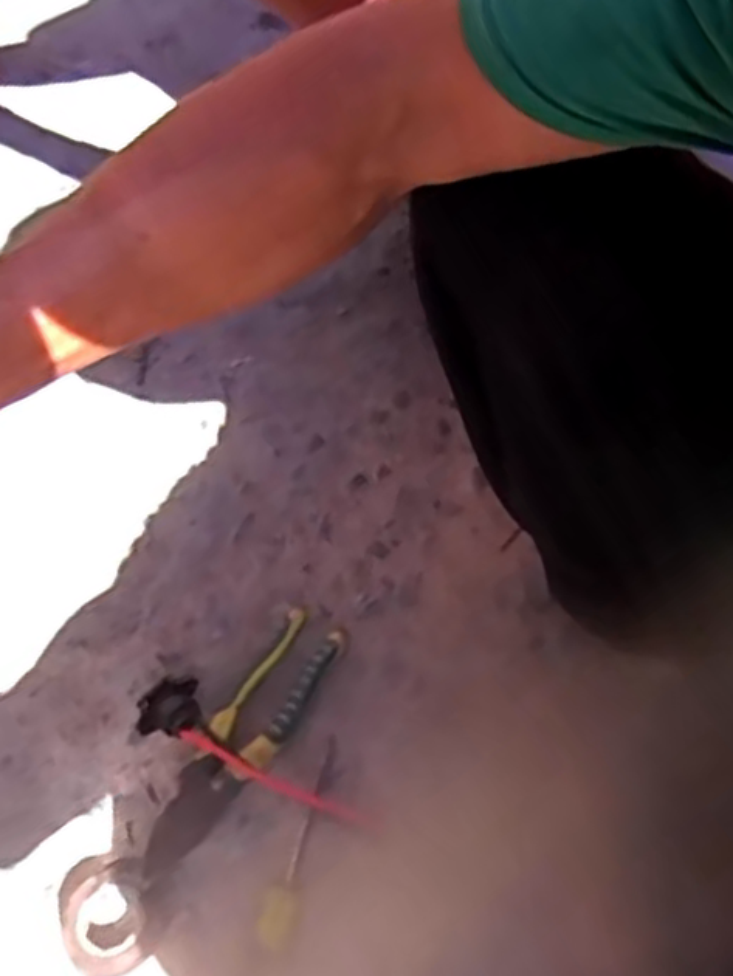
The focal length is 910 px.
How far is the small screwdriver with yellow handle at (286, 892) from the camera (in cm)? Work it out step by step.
Edge pixels: (329, 737), (271, 954)
Physical span ≈ 14.4 cm
Apparent span = sqrt((329 - 271)^2 + (954 - 737)^2) = 225 px
Distance from the camera = focal length * physical span / apparent span = 910 * 14.4 / 225 = 58.2 cm
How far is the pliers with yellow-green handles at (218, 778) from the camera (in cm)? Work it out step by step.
Edge pixels: (344, 634), (142, 870)
Physical span ≈ 20.9 cm
Apparent span = sqrt((344 - 142)^2 + (870 - 634)^2) = 311 px
Distance from the camera = focal length * physical span / apparent span = 910 * 20.9 / 311 = 61.2 cm
